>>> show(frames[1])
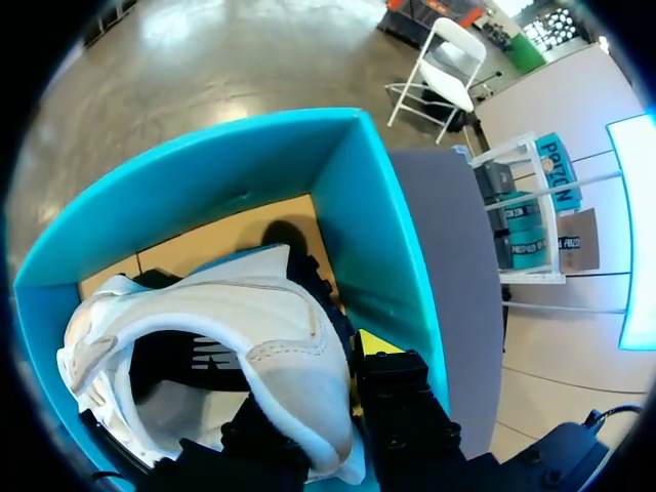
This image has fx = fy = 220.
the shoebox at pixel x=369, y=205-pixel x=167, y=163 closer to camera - Pixel x=167, y=163.
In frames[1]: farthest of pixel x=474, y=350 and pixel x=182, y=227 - Pixel x=474, y=350.
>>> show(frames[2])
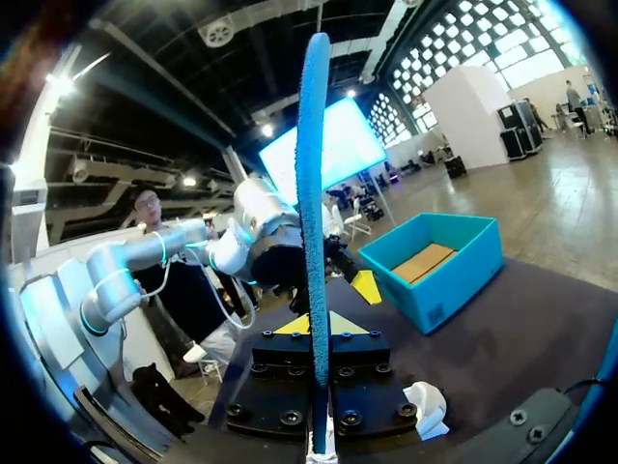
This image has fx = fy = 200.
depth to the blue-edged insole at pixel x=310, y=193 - 60 millimetres.
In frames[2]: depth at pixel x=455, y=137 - 4543 millimetres.
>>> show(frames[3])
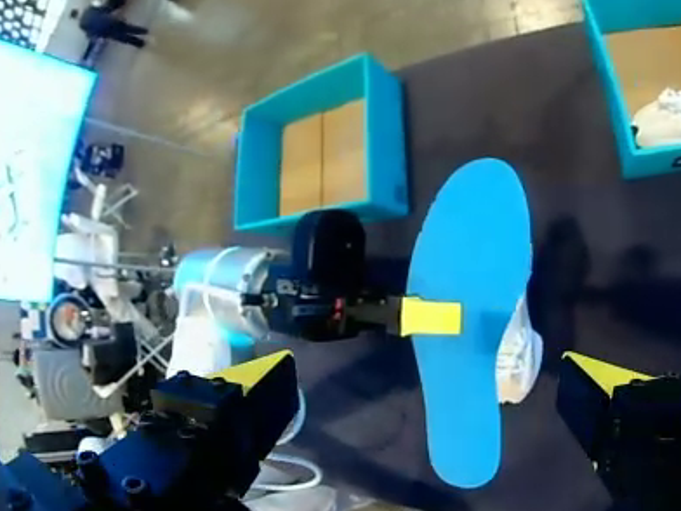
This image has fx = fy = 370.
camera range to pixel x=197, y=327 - 397 millimetres.
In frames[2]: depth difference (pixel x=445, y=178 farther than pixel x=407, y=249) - 4305 millimetres.
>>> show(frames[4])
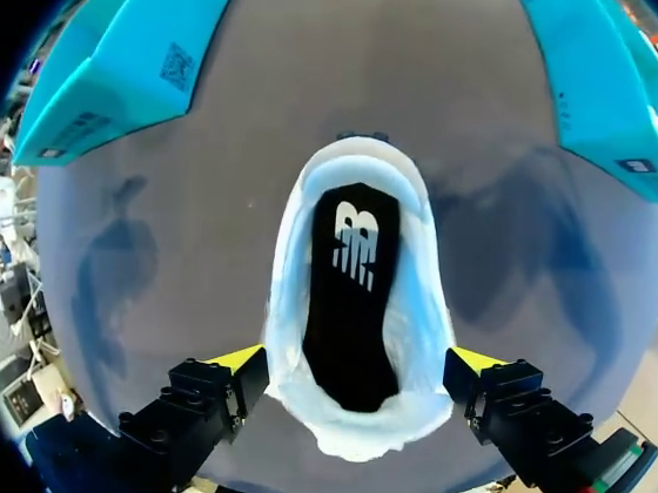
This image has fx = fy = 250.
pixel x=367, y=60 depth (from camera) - 182 millimetres.
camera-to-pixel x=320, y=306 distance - 170 millimetres.
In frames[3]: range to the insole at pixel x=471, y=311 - 235 millimetres.
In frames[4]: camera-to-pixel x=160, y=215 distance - 219 millimetres.
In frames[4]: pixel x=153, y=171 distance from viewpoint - 214 millimetres.
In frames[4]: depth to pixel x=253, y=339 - 229 millimetres.
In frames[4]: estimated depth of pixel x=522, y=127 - 175 millimetres.
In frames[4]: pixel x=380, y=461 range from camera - 247 millimetres.
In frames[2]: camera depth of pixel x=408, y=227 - 711 millimetres.
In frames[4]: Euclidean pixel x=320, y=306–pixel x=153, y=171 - 231 millimetres.
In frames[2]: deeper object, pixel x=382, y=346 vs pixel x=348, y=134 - Pixel x=348, y=134.
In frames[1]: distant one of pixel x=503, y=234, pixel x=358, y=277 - Pixel x=503, y=234.
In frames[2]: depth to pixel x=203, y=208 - 6426 millimetres.
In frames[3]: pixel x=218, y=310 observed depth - 378 millimetres.
